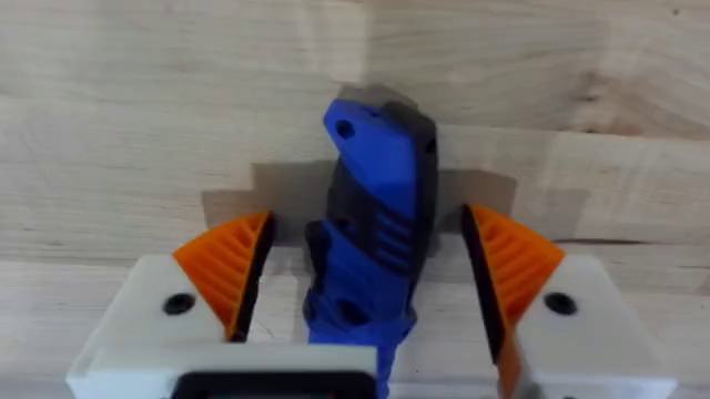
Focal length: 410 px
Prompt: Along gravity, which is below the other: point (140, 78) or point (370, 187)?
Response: point (140, 78)

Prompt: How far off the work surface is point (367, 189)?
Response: 3.4cm

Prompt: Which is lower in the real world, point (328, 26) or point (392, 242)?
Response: point (328, 26)

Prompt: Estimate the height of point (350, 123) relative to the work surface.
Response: 3.0cm

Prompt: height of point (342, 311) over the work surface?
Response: 3.8cm

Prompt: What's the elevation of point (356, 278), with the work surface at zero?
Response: 3.6cm

